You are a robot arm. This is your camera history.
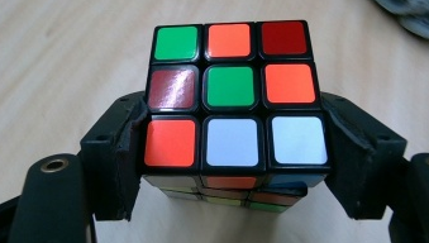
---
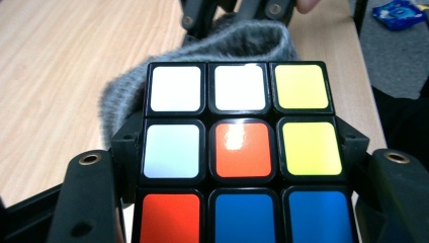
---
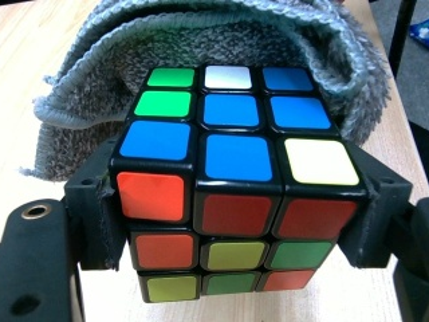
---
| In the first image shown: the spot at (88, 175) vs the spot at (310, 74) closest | The spot at (88, 175). |
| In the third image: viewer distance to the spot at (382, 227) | 77 mm. |
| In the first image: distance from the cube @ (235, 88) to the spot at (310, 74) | 26 mm. |
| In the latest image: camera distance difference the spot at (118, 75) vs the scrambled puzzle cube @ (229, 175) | 50 mm. |
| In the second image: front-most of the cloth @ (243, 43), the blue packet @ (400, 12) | The cloth. |
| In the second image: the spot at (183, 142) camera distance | 74 mm. |
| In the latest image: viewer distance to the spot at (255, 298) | 166 mm. |
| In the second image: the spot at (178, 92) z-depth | 80 mm. |
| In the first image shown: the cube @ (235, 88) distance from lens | 91 mm. |
